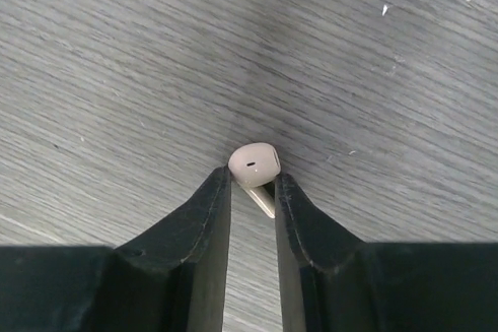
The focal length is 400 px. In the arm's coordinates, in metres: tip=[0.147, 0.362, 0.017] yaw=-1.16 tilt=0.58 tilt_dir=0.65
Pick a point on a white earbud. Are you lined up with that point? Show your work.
White earbud: pixel (254, 164)
Spot straight below the gripper: (251, 184)
Offset right in the picture ~ 0.002 m
Offset up in the picture ~ 0.009 m
Picture right, in the arm's axes = (cos(yaw), sin(yaw)) = (cos(-1.16), sin(-1.16)) = (0.399, -0.917)
Picture up, in the arm's axes = (-sin(yaw), cos(yaw)) = (0.917, 0.399)
Move = offset right * picture right + offset up * picture up = 0.002 * (0.399, -0.917) + 0.009 * (0.917, 0.399) = (0.009, 0.002) m
Target = tip + move = (0.147, 0.362) + (0.009, 0.002) = (0.156, 0.364) m
Length of the move = sqrt(0.009**2 + 0.002**2) = 0.009 m
Lined up (within 0.02 m)? 0.009 < 0.02, so yes
